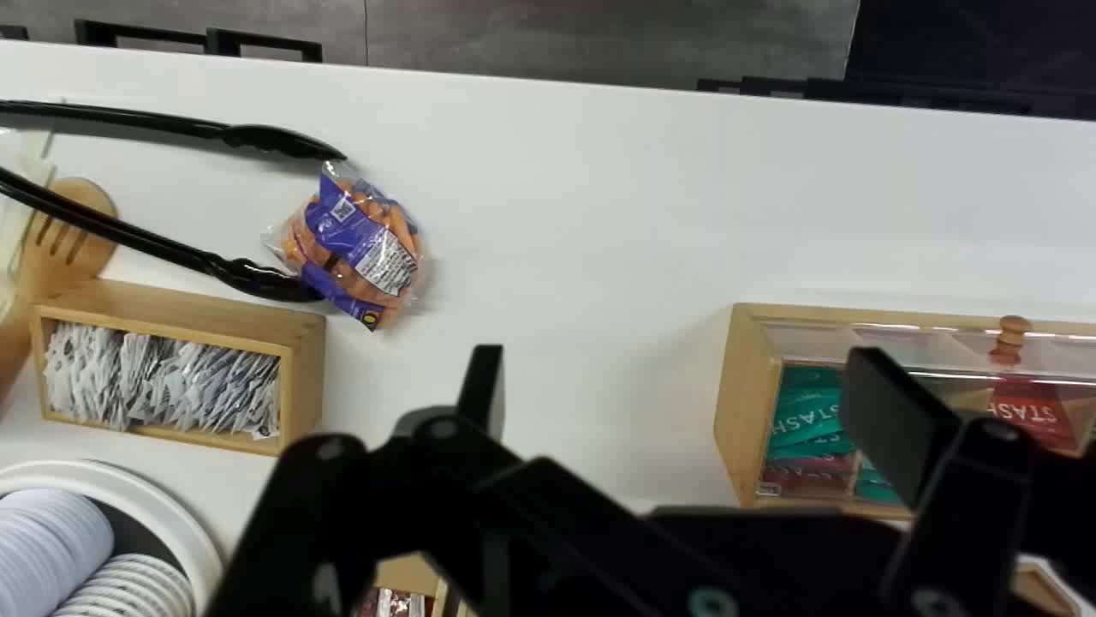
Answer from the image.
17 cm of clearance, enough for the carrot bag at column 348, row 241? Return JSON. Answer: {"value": true}
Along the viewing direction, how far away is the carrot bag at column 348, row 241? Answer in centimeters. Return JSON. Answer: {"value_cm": 43.6}
